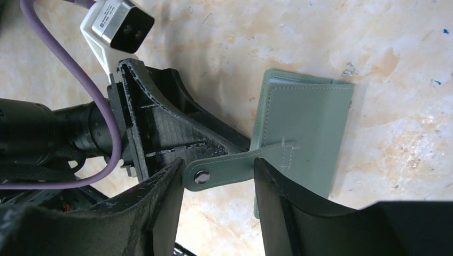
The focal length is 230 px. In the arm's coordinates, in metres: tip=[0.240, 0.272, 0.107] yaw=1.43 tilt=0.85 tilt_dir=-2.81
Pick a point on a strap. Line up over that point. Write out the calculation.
Strap: pixel (240, 160)
Going straight down, the gripper lands at: (220, 161)
Error right in the image ≈ 0.014 m
Error up in the image ≈ 0.002 m
Image right, in the arm's axes = (cos(yaw), sin(yaw)) = (cos(1.43), sin(1.43)) = (0.140, 0.990)
Image up, in the arm's axes = (-sin(yaw), cos(yaw)) = (-0.990, 0.140)
Move = error right · image right + error up · image up = 0.014 · (0.140, 0.990) + 0.002 · (-0.990, 0.140) = (0.000, 0.014) m
Goal = tip + move = (0.240, 0.272) + (0.000, 0.014) = (0.240, 0.286) m
Length of the move = √(0.000² + 0.014²) = 0.014 m
Lined up already (within 0.02 m)? 0.014 < 0.02, so yes
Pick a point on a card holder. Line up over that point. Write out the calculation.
Card holder: pixel (304, 128)
Going straight down, the gripper lands at: (220, 161)
Error right in the image ≈ 0.042 m
Error up in the image ≈ 0.017 m
Image right, in the arm's axes = (cos(yaw), sin(yaw)) = (cos(1.43), sin(1.43)) = (0.140, 0.990)
Image up, in the arm's axes = (-sin(yaw), cos(yaw)) = (-0.990, 0.140)
Move = error right · image right + error up · image up = 0.042 · (0.140, 0.990) + 0.017 · (-0.990, 0.140) = (-0.011, 0.044) m
Goal = tip + move = (0.240, 0.272) + (-0.011, 0.044) = (0.229, 0.316) m
Length of the move = √((-0.011)² + 0.044²) = 0.045 m
Lined up already (within 0.02 m)? 0.045 ≥ 0.02, so no
